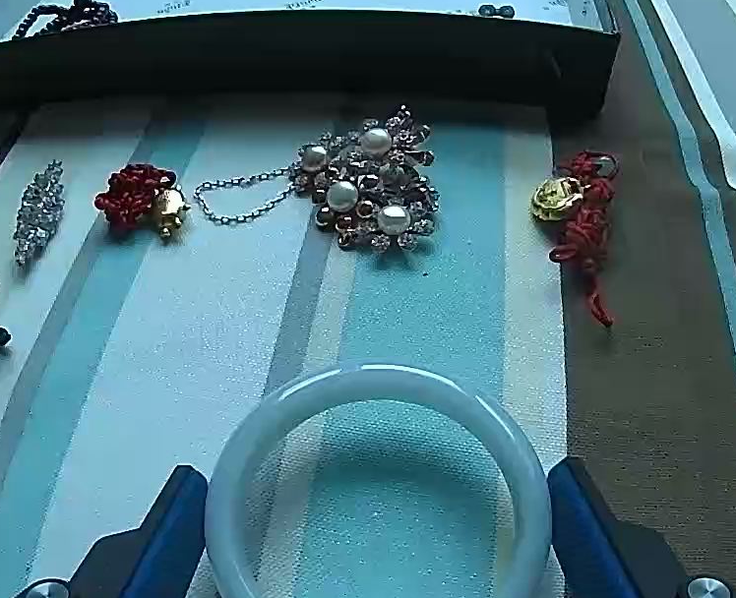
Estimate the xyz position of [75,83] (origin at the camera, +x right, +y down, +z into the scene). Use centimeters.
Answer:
(-12.7, -9.5, 23.0)

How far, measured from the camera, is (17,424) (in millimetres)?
146

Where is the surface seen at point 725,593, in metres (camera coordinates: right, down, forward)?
(0.052, 0.042, 0.069)

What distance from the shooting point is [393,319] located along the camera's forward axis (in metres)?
0.160

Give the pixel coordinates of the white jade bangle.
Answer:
(379, 527)

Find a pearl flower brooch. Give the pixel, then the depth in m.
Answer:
(371, 195), 0.178 m

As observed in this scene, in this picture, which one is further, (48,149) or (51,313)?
(48,149)

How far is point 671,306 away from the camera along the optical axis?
6.16 inches

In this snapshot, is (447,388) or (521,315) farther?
(521,315)

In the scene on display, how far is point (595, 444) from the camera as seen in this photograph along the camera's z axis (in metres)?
0.135

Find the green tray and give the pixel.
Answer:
(264, 56)

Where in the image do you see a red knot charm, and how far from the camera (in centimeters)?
(139, 200), 18.3 centimeters

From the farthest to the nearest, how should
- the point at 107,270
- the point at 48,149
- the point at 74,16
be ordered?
the point at 74,16 > the point at 48,149 > the point at 107,270

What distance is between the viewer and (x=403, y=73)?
21.1 centimetres

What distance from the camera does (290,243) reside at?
0.179 m

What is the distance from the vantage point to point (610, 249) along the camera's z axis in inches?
6.67

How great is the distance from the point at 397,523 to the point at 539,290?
0.076 metres

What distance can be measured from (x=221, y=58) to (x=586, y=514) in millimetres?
200

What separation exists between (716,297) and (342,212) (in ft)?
0.377

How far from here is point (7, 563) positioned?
0.400 feet

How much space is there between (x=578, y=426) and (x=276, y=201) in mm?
113
